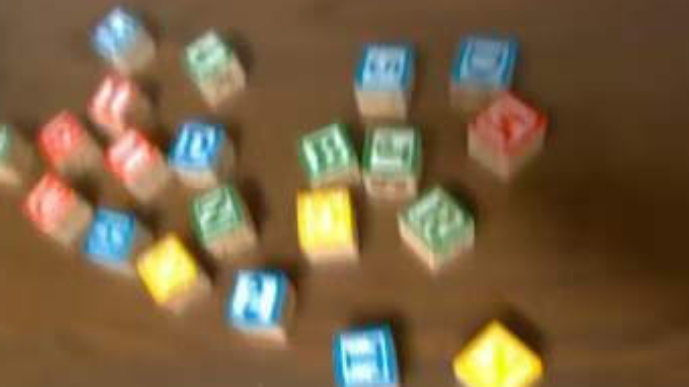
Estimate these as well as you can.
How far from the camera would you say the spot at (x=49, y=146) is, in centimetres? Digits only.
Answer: 43.1
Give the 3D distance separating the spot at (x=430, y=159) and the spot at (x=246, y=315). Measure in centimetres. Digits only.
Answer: 14.8
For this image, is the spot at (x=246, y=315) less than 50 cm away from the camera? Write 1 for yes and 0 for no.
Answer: 1
